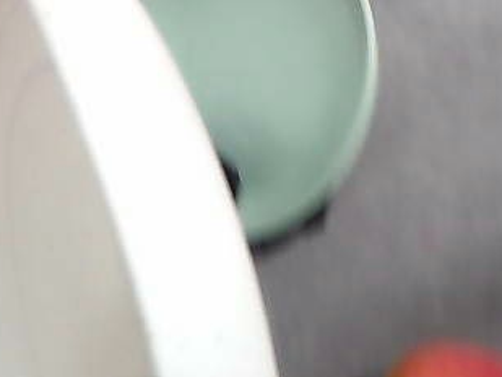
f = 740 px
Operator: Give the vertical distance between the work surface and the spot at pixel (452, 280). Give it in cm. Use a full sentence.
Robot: The spot at pixel (452, 280) is 0.0 cm above the work surface.
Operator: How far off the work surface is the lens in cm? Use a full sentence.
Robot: The lens's height over the work surface is 34.4 cm.
